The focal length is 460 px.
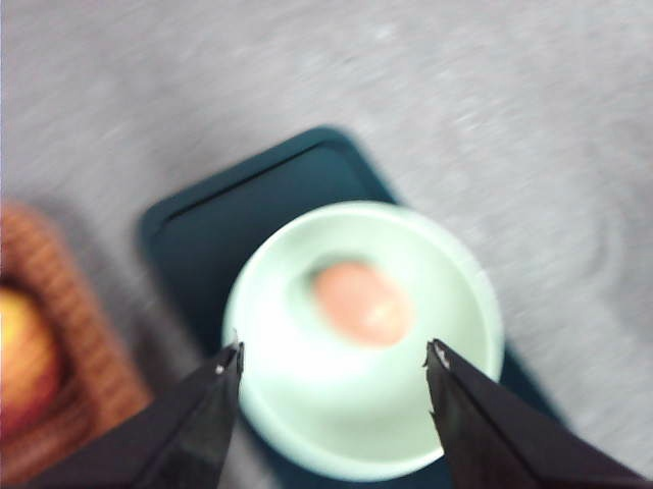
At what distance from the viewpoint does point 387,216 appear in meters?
0.262

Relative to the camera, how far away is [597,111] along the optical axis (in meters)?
0.378

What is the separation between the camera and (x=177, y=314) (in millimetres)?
284

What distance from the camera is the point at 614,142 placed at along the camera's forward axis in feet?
1.210

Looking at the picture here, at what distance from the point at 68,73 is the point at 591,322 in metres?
0.405

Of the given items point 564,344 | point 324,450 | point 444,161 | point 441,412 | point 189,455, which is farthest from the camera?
point 444,161

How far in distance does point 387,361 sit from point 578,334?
0.440 feet

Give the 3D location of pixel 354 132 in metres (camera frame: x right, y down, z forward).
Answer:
(0.011, -0.083, 0.344)

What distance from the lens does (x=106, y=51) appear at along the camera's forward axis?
1.126 ft

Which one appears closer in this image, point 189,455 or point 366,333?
point 189,455

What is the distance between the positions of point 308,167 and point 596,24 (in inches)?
11.73

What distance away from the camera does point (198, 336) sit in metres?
0.279

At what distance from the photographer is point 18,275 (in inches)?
8.85

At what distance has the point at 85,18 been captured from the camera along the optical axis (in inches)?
13.81

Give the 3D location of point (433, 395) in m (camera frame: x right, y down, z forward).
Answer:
(0.025, 0.040, 0.123)

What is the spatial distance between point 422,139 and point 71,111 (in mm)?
250

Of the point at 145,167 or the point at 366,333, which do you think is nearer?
the point at 366,333

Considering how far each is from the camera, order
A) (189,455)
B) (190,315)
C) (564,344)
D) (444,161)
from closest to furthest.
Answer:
(189,455), (190,315), (564,344), (444,161)

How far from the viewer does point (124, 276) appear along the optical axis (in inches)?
11.31

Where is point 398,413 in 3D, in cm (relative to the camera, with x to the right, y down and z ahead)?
(3.3, 9.4, 25.7)

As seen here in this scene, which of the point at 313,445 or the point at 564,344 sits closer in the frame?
the point at 313,445

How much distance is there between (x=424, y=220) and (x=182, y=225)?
0.165 metres

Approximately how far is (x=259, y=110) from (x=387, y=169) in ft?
0.340
